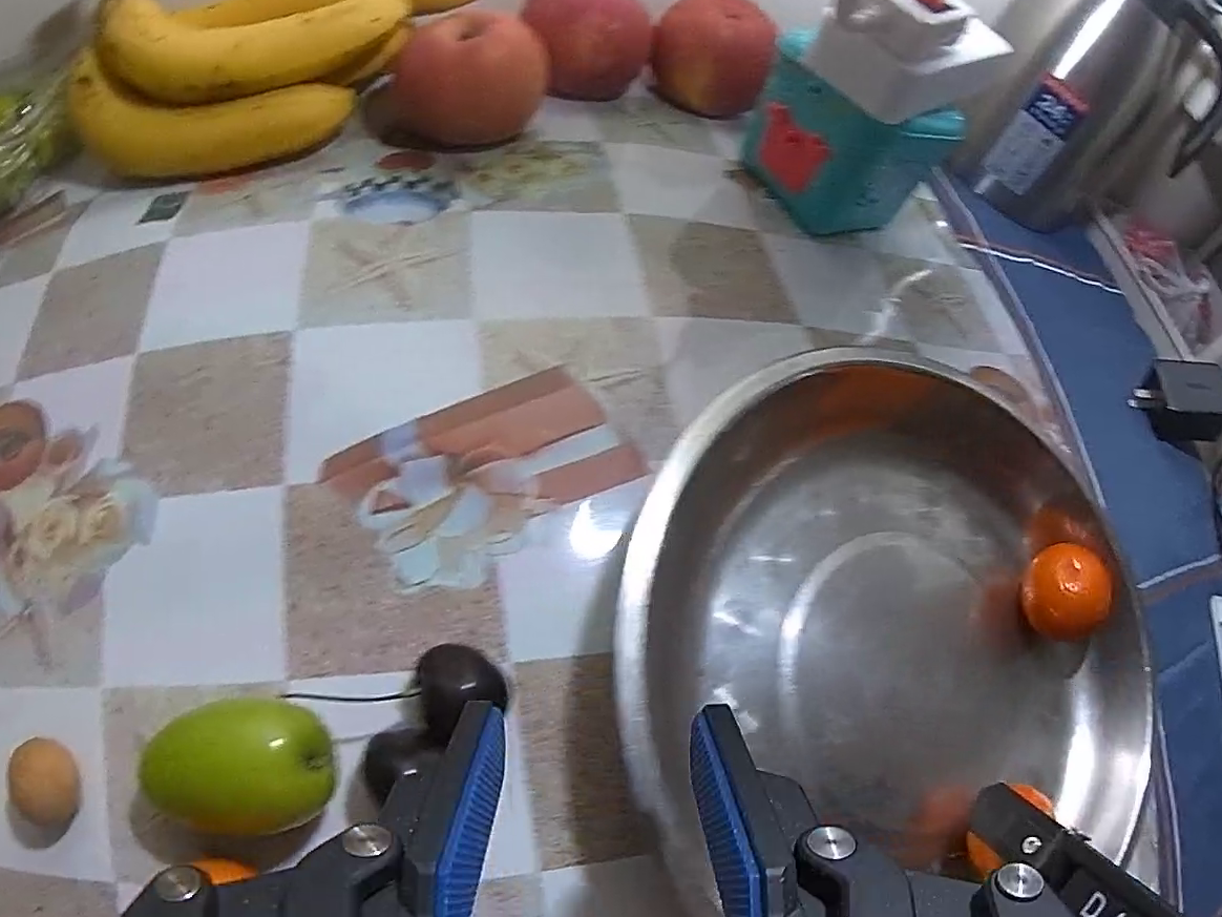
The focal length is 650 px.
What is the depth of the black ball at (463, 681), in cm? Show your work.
Real size ≈ 2.2 cm
Opposite edges: (421, 705), (493, 664)
Size in the image = sqrt((493 - 421)^2 + (705 - 664)^2) = 83 px
Depth = focal length * real size / size in the image = 650 * 2.2 / 83 = 17.2 cm
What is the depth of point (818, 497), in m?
0.22
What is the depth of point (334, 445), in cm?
19.4
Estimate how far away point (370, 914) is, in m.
0.07
